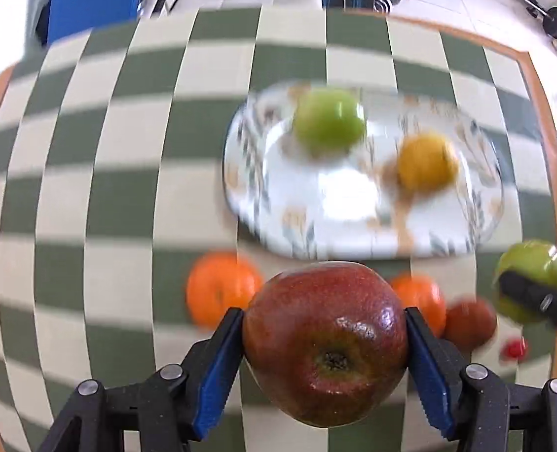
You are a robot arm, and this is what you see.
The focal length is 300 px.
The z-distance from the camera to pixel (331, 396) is 3 inches.
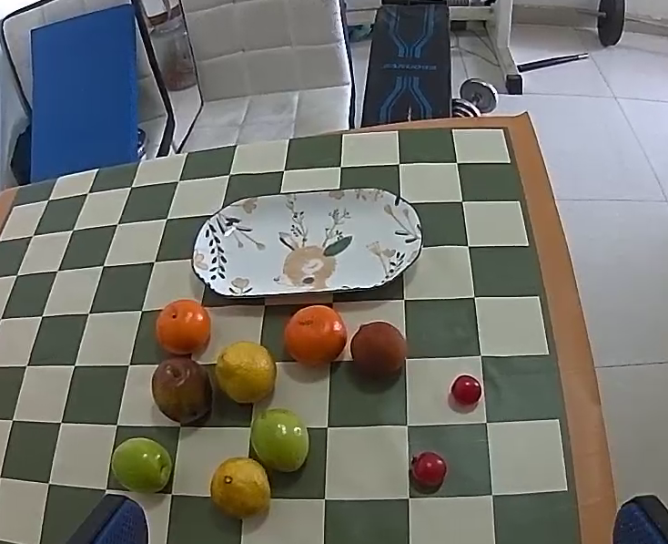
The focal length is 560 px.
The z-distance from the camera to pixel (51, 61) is 48 inches.
